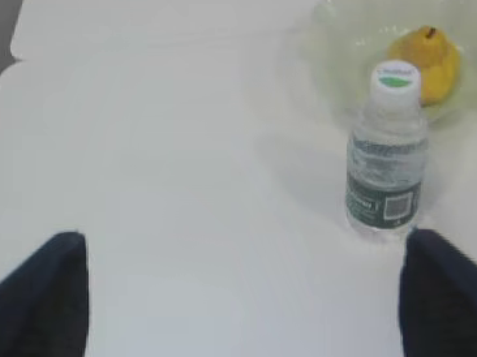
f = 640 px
left/right shift for the bottle located at x=389, y=138	right 10.4 cm
forward fingertip travel left to the bottle located at x=389, y=138	30.4 cm
